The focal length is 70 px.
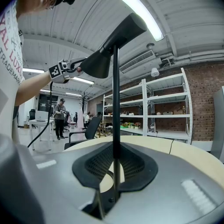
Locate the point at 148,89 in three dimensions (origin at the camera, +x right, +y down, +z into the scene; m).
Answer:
(1.091, -0.668, 1.763)

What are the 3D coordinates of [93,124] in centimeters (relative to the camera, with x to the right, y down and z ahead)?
(-32.7, 22.1, 111.4)

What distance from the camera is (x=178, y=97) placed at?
3.323 ft

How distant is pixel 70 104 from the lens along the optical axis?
17.146ft

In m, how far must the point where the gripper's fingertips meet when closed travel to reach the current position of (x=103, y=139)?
0.575

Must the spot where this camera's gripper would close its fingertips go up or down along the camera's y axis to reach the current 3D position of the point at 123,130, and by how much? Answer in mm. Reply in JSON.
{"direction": "down", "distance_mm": 478}

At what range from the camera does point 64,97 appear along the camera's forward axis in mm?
5079

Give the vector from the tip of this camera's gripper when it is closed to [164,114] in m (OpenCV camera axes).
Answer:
(1.043, 0.010, 0.996)

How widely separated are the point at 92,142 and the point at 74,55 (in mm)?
2542

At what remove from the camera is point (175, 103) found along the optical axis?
50.42 inches

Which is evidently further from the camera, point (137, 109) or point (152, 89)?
point (137, 109)

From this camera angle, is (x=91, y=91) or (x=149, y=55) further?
(x=91, y=91)

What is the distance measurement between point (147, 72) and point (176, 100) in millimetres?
1278

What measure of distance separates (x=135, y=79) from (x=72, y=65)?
8.438 feet

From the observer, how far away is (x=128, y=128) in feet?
6.290

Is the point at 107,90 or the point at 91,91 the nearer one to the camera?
the point at 107,90

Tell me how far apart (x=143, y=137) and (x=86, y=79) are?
3.518 meters

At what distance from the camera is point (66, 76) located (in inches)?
8.74

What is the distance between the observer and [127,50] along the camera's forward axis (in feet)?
4.674

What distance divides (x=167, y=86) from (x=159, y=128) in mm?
1217

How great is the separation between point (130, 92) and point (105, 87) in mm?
2371

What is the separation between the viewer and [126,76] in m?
2.261

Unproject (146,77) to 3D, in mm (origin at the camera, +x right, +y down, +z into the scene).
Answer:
(1222, -1214, 2016)

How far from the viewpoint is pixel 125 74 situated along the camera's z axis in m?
2.222

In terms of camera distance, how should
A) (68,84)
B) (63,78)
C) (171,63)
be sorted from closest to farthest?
(63,78)
(171,63)
(68,84)

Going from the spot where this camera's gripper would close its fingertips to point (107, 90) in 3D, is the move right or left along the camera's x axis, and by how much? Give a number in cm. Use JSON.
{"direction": "left", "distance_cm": 26.2}

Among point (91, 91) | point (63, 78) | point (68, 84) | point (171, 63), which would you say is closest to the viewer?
point (63, 78)
